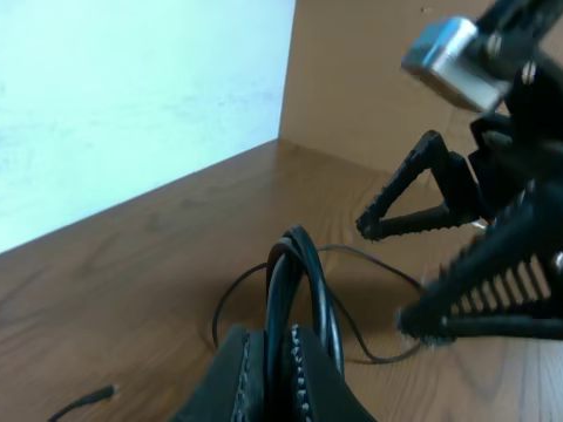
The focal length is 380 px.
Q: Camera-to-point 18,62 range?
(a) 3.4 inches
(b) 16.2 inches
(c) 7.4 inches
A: b
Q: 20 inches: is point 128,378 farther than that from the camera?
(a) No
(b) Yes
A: a
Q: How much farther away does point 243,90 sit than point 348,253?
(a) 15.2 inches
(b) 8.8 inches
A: b
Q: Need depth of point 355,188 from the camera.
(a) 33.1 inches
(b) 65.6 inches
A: a
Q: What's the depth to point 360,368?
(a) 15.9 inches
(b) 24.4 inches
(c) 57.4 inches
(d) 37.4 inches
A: a
